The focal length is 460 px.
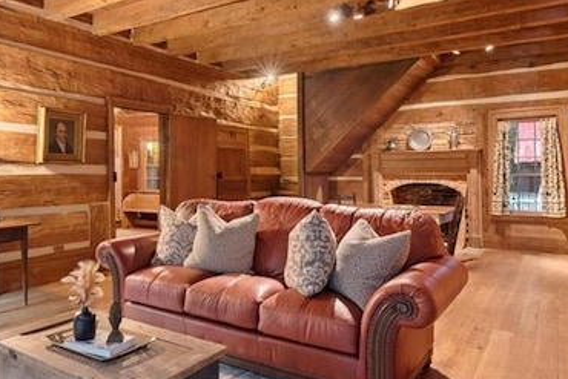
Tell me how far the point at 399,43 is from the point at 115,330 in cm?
498

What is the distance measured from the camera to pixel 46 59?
14.4 ft

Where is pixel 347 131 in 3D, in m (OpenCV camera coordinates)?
(0.95, -0.90, 7.16)

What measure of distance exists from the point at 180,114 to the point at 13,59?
7.48 feet

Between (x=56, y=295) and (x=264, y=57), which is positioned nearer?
(x=56, y=295)

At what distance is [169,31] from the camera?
200 inches

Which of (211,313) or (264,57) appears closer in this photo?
(211,313)

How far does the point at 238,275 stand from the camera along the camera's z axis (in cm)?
304

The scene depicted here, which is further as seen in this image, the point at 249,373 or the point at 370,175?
the point at 370,175

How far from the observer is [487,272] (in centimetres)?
560

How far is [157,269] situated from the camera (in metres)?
3.19

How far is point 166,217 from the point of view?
3.46 m

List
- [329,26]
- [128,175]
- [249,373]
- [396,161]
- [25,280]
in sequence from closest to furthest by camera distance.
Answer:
[249,373]
[25,280]
[329,26]
[396,161]
[128,175]

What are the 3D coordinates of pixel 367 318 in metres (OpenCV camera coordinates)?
(0.39, 0.61, 2.25)

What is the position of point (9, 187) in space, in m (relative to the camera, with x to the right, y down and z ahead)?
(-2.63, -0.02, 4.15)

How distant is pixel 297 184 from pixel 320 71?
2.02 m

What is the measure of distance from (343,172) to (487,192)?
7.45 feet

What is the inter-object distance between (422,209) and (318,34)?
7.98 ft

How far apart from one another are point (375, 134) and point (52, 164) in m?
5.17

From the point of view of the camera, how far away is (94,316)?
179cm

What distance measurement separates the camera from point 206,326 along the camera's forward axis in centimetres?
276

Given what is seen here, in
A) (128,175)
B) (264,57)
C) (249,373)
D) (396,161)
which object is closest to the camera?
(249,373)

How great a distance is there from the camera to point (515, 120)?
7.06 meters
